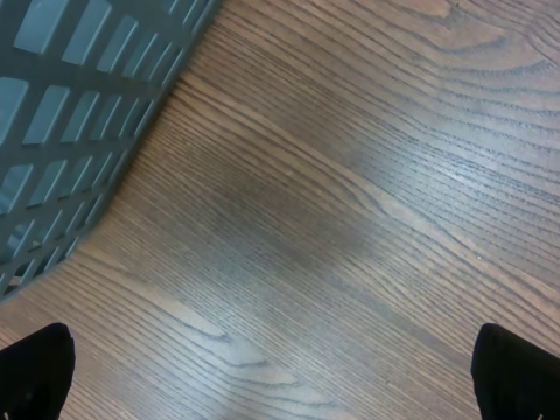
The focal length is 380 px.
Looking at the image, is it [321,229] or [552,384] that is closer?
[552,384]

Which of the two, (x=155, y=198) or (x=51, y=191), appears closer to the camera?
(x=51, y=191)

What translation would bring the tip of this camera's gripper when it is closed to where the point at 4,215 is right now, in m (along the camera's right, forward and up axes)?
(-0.116, 0.065, 0.032)

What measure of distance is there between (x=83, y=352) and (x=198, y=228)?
165 mm

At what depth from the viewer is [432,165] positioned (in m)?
0.27

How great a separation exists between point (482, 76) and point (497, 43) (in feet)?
0.07

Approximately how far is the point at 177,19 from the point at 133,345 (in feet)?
0.86

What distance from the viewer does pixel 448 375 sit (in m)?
0.29

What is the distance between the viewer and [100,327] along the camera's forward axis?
32.6cm

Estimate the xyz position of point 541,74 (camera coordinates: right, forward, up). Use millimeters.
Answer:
(168, 246, 87)

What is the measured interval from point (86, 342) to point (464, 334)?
1.027 feet

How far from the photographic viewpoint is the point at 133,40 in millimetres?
169

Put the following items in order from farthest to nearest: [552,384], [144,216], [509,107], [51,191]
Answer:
[144,216] > [509,107] > [51,191] > [552,384]

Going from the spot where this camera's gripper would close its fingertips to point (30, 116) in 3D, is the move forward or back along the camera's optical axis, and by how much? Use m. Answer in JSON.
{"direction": "forward", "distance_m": 0.041}

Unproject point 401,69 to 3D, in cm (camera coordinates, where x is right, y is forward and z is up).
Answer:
(8.2, 25.8, 9.5)

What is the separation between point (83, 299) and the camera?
32.4 cm

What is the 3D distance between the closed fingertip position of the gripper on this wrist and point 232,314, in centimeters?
21.9

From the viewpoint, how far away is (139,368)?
12.85 inches

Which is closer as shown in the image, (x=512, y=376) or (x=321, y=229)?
(x=512, y=376)

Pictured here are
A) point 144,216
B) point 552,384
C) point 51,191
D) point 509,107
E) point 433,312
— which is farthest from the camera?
point 144,216

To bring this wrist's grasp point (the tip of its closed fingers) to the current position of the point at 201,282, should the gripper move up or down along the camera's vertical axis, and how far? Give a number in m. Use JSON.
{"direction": "down", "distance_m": 0.025}

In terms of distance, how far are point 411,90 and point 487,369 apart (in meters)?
0.22

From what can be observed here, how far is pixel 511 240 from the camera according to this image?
0.27 meters

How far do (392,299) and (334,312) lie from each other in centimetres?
4.4

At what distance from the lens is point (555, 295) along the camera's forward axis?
0.27 m

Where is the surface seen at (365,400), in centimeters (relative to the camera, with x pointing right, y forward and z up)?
(6.8, 30.0, -15.1)

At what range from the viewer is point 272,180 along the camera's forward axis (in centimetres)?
28.3
